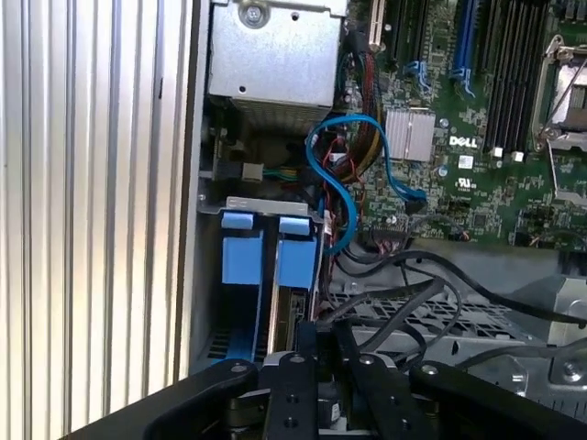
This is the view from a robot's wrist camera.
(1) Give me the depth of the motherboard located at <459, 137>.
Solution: ~333 millimetres
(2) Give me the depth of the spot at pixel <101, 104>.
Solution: ~322 millimetres
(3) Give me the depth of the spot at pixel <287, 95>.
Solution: ~180 millimetres
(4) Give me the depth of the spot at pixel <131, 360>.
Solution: ~352 millimetres
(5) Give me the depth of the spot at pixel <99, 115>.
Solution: ~323 millimetres
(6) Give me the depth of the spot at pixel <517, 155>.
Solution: ~320 millimetres
